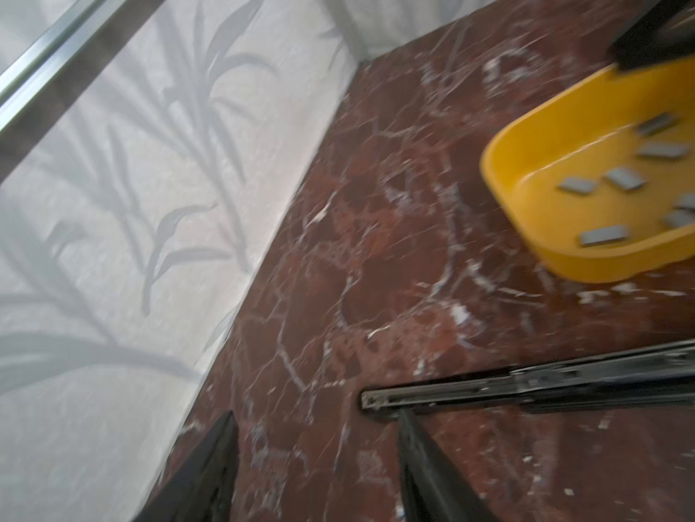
If something struck the staple strips on its right as seen in the photo, would the staple strips move toward the edge or the middle of the frame?
=> the middle
To centre the staple strips in the frame, would a left or right pan of the camera help?
=> right
